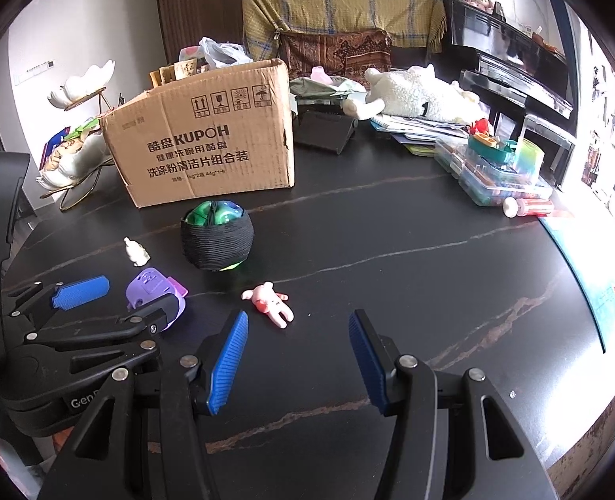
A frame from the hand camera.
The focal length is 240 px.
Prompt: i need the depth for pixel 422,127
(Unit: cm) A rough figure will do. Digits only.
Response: 38

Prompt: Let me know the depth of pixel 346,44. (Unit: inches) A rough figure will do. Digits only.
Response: 42

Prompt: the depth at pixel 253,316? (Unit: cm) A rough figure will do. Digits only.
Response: 18

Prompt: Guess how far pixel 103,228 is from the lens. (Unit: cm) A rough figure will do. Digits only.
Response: 27

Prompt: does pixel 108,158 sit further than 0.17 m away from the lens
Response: Yes.

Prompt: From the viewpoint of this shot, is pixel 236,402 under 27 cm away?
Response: Yes.

